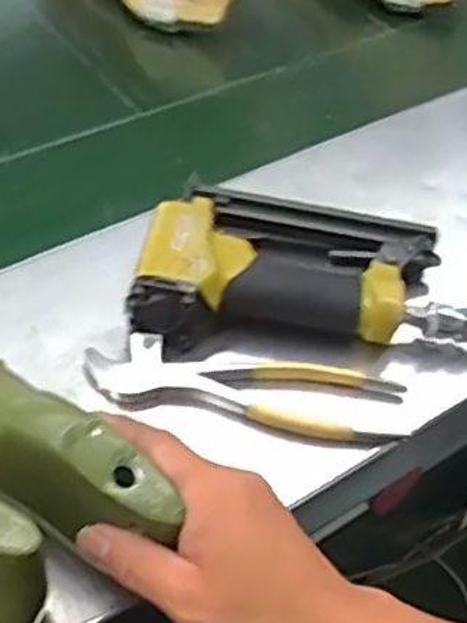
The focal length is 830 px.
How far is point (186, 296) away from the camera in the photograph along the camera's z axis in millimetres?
498

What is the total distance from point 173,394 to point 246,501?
0.154 meters

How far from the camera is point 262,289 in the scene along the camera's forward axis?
0.542 m

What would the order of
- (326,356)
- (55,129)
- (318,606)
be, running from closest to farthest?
(318,606), (326,356), (55,129)

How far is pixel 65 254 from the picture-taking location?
22.41 inches

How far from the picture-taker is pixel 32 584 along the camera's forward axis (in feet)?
1.117

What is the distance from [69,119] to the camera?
75.2 cm

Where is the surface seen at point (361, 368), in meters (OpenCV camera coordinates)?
(0.083, 0.039, 0.543)

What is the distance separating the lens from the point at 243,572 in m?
0.340

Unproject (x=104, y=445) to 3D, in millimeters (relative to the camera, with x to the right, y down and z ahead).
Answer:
(-58, 60, 361)

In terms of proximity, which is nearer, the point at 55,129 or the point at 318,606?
the point at 318,606

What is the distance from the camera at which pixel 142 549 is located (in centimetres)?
36.0

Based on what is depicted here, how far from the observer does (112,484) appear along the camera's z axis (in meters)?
0.356

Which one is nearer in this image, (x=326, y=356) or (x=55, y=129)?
(x=326, y=356)

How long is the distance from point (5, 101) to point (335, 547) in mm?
656

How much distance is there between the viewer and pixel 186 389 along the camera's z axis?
19.55 inches

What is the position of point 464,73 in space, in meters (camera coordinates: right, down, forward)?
(0.263, -0.267, 0.988)

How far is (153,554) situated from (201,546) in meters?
0.027

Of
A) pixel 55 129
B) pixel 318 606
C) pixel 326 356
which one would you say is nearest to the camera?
pixel 318 606

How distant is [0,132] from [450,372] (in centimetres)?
43.2

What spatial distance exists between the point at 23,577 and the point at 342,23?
34.10 inches

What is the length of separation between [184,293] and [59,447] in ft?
0.541
